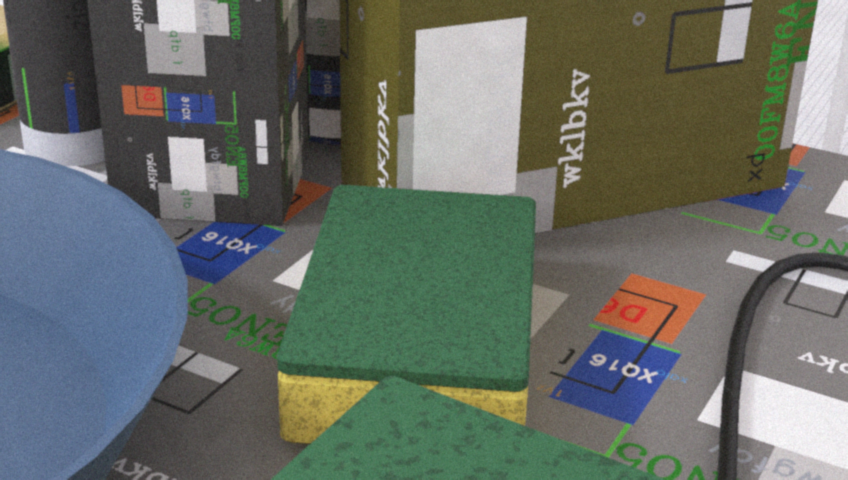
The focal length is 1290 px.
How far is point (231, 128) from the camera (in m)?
0.480
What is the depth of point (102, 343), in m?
0.409
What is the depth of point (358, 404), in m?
0.336
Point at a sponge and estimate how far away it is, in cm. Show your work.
Pixel: (411, 304)
Edges: (292, 312), (530, 322)
Span in pixels = √((530 - 292)² + (322 - 312)²) = 238 px
Actual span ≈ 7.2 cm
Depth = focal length · actual span / span in pixels = 1290 · 7.2 / 238 = 39.0 cm
